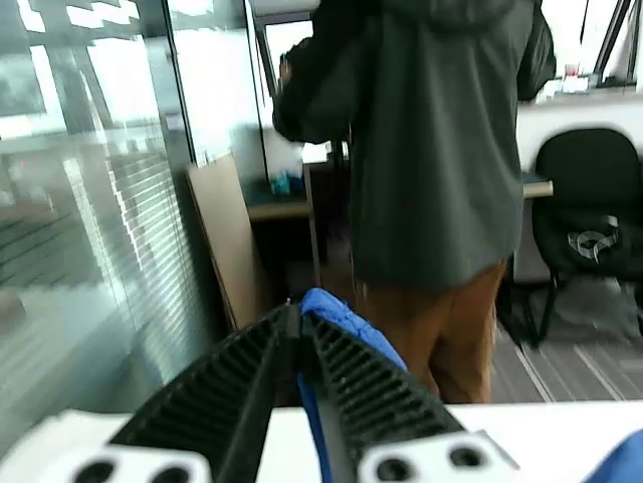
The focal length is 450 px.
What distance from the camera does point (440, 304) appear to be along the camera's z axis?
3.475ft

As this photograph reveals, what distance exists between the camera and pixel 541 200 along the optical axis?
2005 mm

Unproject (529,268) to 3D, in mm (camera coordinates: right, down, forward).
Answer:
(1004, 126, 2189)

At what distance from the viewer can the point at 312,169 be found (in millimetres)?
1896

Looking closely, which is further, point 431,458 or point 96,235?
point 96,235

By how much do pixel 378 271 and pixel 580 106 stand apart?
156.0cm

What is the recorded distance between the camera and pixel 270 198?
2055 mm

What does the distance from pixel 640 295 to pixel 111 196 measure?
6.801ft

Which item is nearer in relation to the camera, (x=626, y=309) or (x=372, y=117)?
(x=372, y=117)

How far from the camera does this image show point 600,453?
0.540m

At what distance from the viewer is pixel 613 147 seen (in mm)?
1934

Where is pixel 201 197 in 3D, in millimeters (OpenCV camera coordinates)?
(-381, -141, 1446)

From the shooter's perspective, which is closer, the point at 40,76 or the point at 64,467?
the point at 64,467

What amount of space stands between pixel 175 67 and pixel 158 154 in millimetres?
304

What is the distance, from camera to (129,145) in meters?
1.096

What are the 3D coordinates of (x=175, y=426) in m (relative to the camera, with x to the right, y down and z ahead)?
(-0.027, 0.034, 0.084)

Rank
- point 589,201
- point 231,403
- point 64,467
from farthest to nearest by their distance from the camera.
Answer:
point 589,201 → point 231,403 → point 64,467

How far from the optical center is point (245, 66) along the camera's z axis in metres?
2.013

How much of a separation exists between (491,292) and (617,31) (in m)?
1.854

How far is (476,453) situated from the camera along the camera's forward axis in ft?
0.243

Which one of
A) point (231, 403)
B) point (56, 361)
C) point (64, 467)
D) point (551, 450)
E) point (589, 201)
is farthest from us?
point (589, 201)

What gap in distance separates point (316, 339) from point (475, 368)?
1253mm

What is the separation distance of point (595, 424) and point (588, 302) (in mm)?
1847
